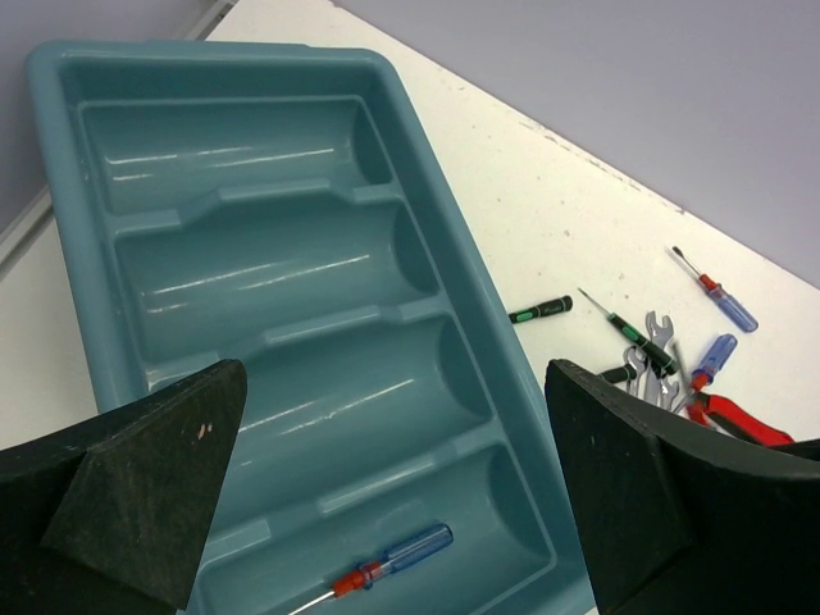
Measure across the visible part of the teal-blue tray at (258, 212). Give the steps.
True span: about 28.9 cm
Edges: (92, 382), (492, 284)
Span in the image = sqrt((492 - 92)^2 + (382 - 284)^2) = 412 px
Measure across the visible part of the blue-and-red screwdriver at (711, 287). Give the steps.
True span: about 15.4 cm
Edges: (672, 248), (754, 330)
Span in the image = sqrt((754 - 672)^2 + (330 - 248)^2) = 116 px
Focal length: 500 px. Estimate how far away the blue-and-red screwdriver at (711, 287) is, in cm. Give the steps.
Depth = focal length * true span / span in the image = 500 * 15.4 / 116 = 66.4 cm
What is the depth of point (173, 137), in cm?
43.2
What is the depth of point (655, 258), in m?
0.665
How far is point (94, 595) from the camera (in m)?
0.082
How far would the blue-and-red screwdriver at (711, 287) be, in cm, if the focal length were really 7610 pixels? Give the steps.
Depth = focal length * true span / span in the image = 7610 * 15.4 / 116 = 1010.3 cm
